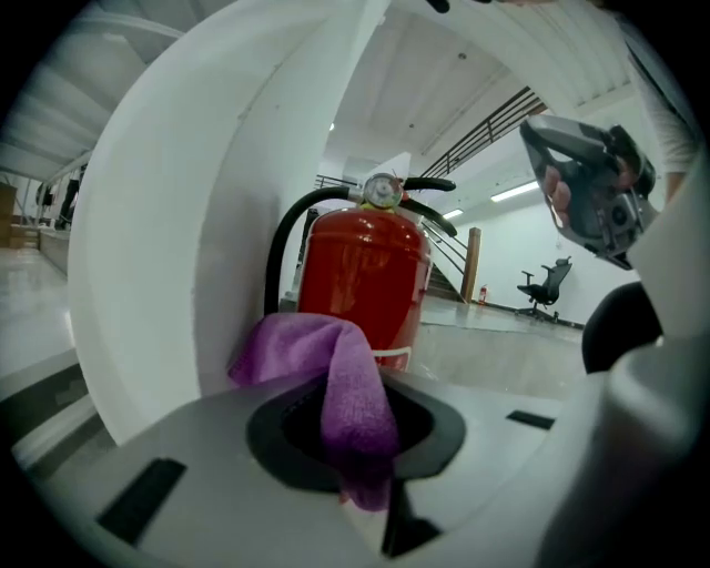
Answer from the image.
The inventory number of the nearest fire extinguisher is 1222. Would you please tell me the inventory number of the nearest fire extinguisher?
1222
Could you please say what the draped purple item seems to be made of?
Soft, fuzzy fabric
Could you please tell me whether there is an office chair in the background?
Yes, there is a black office chair in the background.
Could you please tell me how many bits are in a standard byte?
Eight bits
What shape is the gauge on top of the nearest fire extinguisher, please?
Round
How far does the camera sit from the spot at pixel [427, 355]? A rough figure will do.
From where the picture was taken, the spot at pixel [427, 355] is about 0.27 m away.
